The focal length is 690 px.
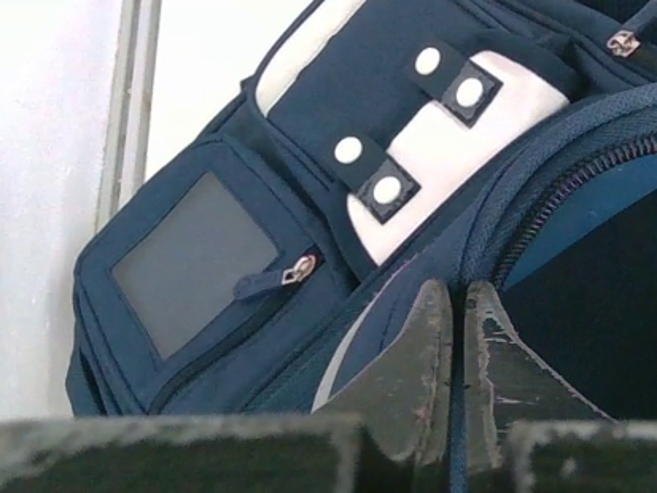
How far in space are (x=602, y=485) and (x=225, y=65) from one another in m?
0.52

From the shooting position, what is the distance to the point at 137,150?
531 mm

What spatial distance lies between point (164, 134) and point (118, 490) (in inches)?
19.82

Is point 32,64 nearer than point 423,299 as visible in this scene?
No

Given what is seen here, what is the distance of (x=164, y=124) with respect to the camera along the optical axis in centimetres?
52.2

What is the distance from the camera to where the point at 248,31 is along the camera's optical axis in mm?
523

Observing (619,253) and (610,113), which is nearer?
(610,113)

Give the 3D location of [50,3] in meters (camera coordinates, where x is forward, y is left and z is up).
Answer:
(0.533, 0.196, 0.176)

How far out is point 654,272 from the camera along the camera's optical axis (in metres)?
0.21

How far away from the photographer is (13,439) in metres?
0.04

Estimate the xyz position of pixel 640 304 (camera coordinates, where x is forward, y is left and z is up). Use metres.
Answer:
(0.214, -0.103, -0.020)

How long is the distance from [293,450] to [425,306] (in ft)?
0.31

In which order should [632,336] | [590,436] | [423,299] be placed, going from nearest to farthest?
[590,436], [423,299], [632,336]

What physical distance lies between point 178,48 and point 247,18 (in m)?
0.06

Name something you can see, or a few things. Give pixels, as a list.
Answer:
- student bag (428, 134)

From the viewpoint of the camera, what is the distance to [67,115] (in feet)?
1.75

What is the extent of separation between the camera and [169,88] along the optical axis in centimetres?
53.1

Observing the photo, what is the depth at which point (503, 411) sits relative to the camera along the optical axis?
0.08 meters
